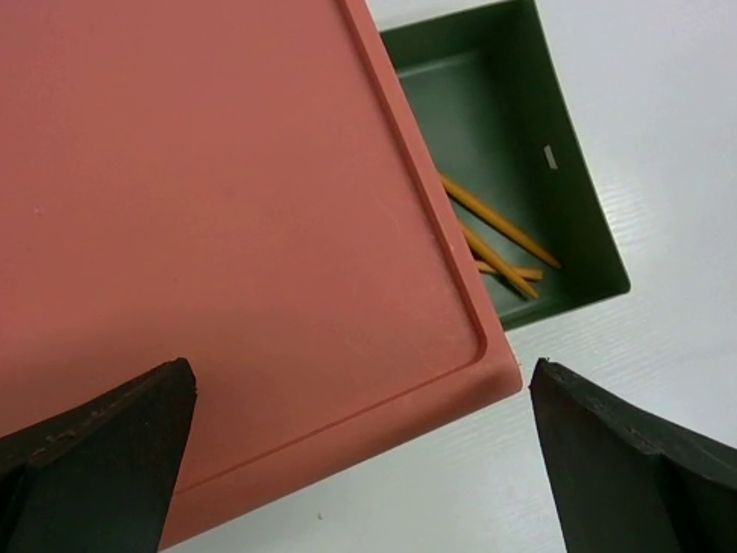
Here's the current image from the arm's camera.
The straight-line distance between the dark green drawer at (502, 74) and point (711, 279) is 205 millimeters.
Along the camera's viewing axis, the dark green drawer at (502, 74) is 398 millimeters out.
Out of point (302, 134) and point (614, 185), the one further from the camera is point (614, 185).
Point (711, 279) lies at roughly 409 millimeters from the camera.
Along the camera's viewing axis, point (640, 35) is 421 millimeters out.
Looking through the camera, point (37, 546) is about 84 millimeters away.
distance from point (578, 393) to point (614, 185) is roughly 329 millimeters
Seen from the camera, point (577, 376) lies at a depth of 129 millimeters.
